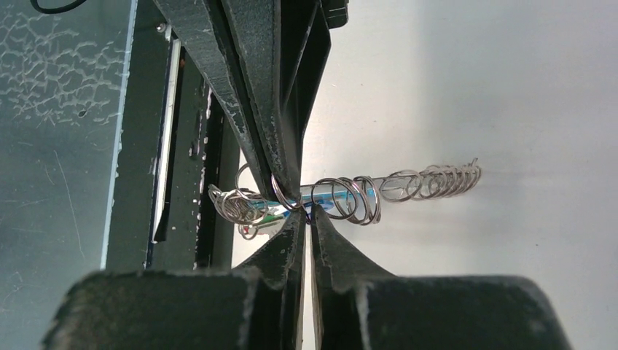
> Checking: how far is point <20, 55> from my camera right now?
437 millimeters.
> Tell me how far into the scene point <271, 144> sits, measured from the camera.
116 millimeters.
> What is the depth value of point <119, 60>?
379 millimeters.
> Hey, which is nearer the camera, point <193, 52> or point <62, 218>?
Point <193, 52>.
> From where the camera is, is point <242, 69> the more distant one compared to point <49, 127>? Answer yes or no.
No.
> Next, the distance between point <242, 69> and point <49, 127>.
440 millimeters.
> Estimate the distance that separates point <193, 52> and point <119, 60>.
355 millimeters.
